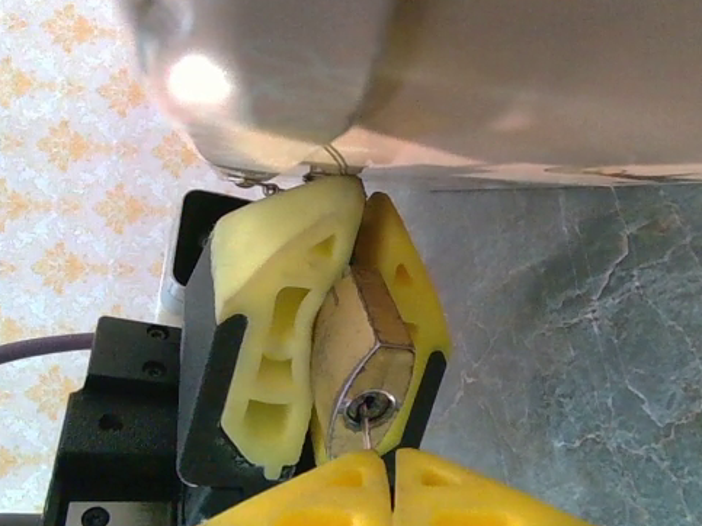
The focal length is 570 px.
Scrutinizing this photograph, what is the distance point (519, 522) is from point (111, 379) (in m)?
0.122

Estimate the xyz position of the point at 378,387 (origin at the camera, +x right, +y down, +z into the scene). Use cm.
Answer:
(0.5, 2.2, 10.1)

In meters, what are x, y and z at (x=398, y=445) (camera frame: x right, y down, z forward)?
(0.011, 0.043, 0.134)

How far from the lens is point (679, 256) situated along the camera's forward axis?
0.107m

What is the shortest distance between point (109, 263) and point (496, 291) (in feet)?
1.972

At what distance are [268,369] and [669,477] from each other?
0.085m

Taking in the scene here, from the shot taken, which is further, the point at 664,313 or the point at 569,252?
the point at 569,252

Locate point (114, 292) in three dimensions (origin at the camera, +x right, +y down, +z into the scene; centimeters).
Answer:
(-27.6, 3.5, 68.7)

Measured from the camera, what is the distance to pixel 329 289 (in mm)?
120

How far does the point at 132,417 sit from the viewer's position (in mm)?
153

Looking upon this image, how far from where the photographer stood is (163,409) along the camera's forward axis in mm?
158

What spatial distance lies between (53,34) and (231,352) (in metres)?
0.724

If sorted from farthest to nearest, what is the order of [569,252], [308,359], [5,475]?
[5,475] > [569,252] > [308,359]

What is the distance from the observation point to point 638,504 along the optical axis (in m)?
0.118

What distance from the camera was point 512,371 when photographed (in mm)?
175

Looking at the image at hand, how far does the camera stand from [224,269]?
124mm

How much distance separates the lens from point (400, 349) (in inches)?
3.84

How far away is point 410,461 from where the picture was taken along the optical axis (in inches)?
3.31

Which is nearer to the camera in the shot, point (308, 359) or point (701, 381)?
point (701, 381)

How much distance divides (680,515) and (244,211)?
0.113 metres

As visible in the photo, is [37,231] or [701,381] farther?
[37,231]

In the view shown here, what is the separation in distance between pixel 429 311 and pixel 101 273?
0.638 metres

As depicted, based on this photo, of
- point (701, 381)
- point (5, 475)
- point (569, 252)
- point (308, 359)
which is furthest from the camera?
point (5, 475)
